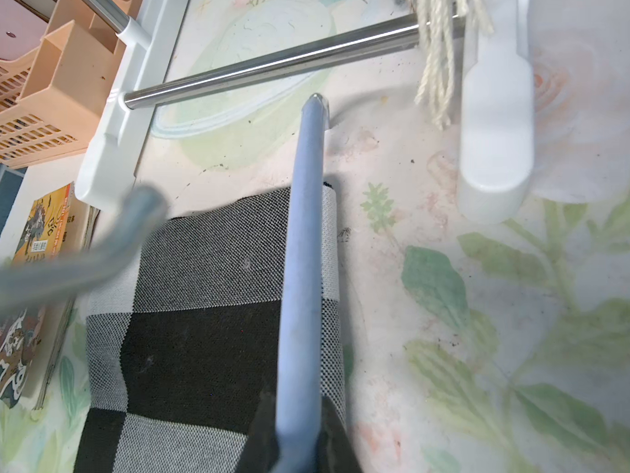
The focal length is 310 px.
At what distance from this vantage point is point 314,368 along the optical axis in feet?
0.271

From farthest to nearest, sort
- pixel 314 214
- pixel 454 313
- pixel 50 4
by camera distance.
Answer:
pixel 50 4 → pixel 454 313 → pixel 314 214

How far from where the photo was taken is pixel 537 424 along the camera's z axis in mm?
160

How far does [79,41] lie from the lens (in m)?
0.310

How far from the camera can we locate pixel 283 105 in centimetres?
28.5

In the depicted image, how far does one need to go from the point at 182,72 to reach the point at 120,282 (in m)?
0.243

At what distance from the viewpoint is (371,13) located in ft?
0.906

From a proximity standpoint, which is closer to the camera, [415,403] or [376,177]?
[415,403]

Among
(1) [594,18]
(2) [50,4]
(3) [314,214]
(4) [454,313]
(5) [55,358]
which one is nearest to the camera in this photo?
(3) [314,214]

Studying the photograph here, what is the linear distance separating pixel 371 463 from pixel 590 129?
0.216m

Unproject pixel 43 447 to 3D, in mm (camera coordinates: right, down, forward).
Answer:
(-268, 193, 279)

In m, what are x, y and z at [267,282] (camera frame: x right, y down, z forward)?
(-0.035, 0.031, 0.221)

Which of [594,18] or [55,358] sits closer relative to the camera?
[594,18]

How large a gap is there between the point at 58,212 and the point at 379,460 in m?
0.417

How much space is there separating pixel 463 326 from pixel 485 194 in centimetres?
7.0

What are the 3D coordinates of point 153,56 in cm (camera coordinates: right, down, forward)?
(-19.7, -20.3, 35.5)

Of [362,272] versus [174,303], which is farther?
[174,303]

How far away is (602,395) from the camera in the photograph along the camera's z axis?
6.10 inches

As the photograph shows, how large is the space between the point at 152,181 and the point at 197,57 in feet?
0.503

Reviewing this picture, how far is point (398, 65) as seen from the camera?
9.81 inches

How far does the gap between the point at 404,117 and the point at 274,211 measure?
0.117 meters

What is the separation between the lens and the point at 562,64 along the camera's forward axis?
8.05 inches

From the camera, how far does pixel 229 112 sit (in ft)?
1.021
